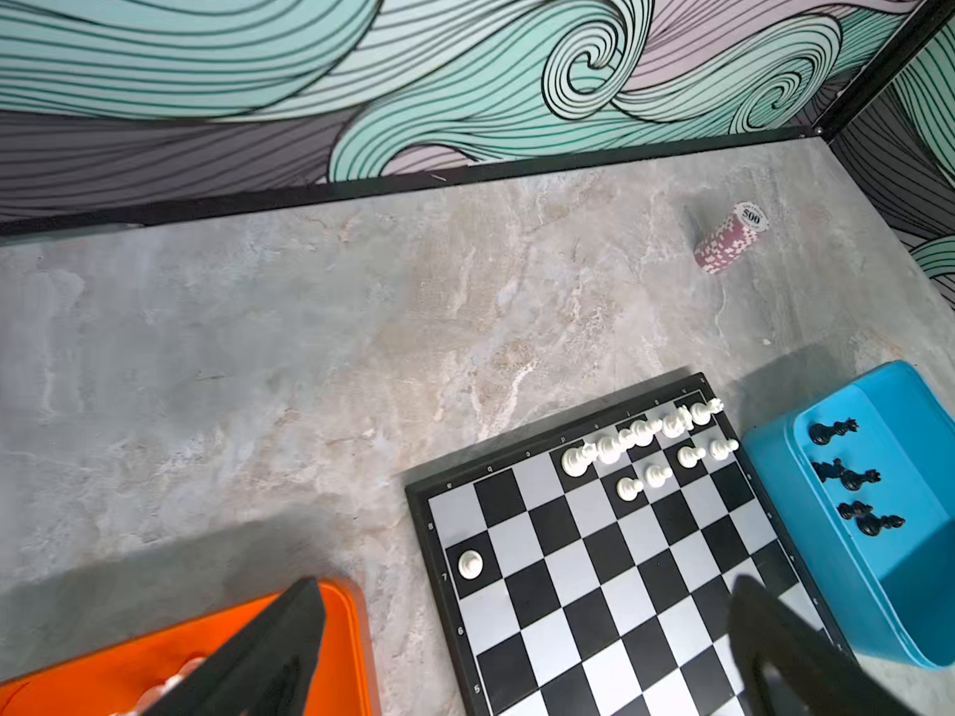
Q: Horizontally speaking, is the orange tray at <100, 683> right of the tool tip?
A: nope
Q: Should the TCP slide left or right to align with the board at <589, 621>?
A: From what I can see, right.
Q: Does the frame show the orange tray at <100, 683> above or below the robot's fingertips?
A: The orange tray at <100, 683> appears below the robot's fingertips in the frame.
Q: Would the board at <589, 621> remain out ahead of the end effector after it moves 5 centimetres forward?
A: yep
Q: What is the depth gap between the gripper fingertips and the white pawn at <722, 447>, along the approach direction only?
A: About 22.2 centimetres, forward only.
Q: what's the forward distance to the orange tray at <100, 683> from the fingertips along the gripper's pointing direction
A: 7.4 centimetres more.
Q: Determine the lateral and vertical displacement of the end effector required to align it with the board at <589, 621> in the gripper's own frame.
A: It's 4.7 centimetres right and 19.8 centimetres down.
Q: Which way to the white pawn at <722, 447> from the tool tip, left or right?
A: Hmm, right.
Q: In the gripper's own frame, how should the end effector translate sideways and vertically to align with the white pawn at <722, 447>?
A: Go 17.1 centimetres right and 14.0 centimetres down.
